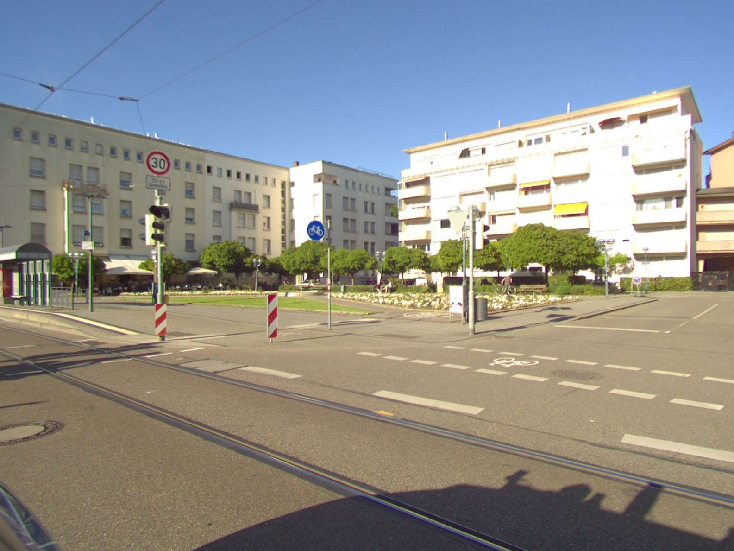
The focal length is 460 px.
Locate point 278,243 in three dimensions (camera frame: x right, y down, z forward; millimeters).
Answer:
(-13640, -4793, 71429)

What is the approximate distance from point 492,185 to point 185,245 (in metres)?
39.4

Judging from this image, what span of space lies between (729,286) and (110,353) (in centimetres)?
4947

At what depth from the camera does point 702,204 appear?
45.4 metres

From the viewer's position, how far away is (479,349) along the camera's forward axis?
397 inches

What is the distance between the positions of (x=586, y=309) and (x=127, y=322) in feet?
66.2

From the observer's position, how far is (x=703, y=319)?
1733 centimetres

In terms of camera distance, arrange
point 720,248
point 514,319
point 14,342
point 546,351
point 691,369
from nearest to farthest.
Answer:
point 691,369, point 546,351, point 14,342, point 514,319, point 720,248

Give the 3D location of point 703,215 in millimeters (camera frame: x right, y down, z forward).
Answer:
(32665, -5695, 44226)

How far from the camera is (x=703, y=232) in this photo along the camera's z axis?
4542 cm

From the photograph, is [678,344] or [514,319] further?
[514,319]

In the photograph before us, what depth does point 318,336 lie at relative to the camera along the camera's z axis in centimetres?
1267

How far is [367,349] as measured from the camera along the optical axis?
400 inches

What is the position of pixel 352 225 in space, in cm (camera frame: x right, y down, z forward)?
(-231, -776, 7351)

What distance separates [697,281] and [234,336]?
4441cm

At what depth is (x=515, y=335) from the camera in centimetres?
1300

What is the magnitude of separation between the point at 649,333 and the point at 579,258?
22346 mm

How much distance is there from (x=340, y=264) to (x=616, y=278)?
27.8 meters

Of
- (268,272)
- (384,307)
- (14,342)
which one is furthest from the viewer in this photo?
(268,272)

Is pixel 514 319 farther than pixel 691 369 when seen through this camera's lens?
Yes

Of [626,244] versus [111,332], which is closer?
[111,332]

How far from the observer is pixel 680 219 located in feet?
135

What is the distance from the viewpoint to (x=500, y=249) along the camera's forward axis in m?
44.9
